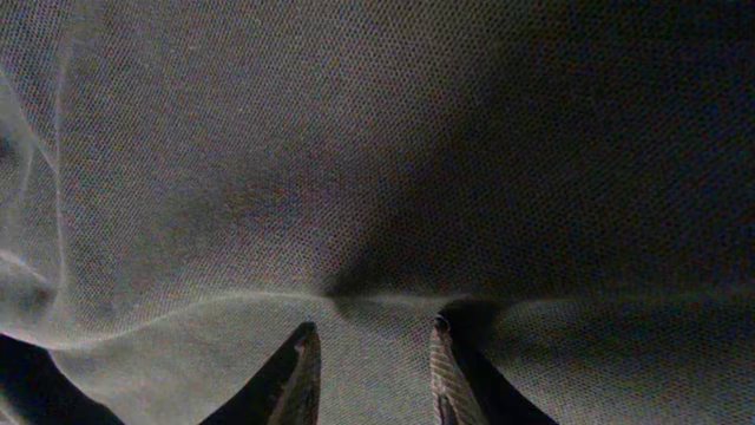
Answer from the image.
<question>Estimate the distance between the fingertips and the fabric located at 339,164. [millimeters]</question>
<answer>47</answer>
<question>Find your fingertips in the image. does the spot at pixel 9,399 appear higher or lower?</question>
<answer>lower</answer>
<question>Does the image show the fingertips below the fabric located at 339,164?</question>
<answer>yes</answer>
